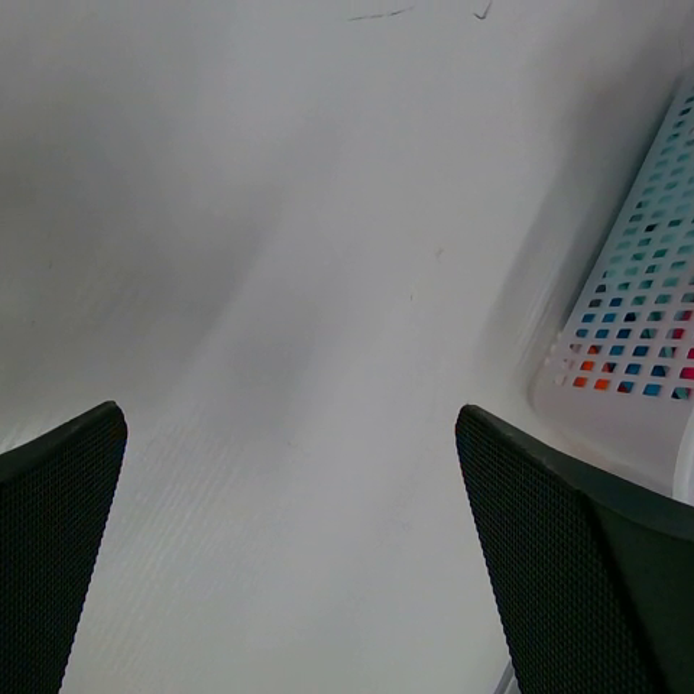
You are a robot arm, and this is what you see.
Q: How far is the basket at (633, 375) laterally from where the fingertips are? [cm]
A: Right: 17 centimetres
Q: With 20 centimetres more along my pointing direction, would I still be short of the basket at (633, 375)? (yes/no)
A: No
